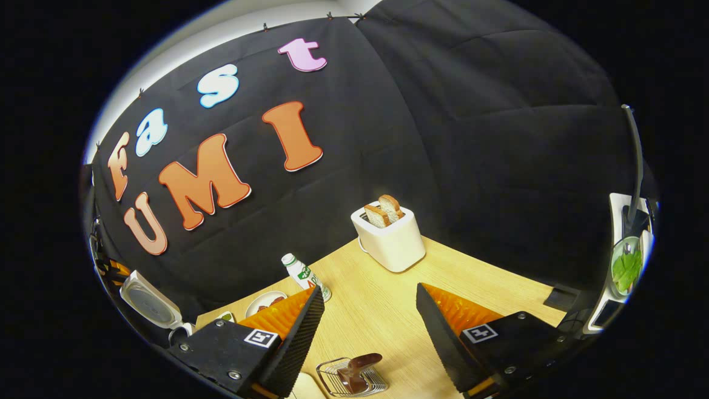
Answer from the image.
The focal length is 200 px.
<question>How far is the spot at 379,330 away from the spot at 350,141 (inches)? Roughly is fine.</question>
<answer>29 in.</answer>
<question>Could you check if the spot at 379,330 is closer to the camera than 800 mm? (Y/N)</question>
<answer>Y.</answer>
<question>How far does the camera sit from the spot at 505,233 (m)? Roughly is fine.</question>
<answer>0.66 m.</answer>
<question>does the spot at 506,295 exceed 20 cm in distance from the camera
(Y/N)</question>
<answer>Y.</answer>
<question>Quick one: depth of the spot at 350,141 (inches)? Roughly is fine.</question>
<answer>31 in.</answer>
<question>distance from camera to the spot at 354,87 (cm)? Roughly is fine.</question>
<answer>73 cm.</answer>
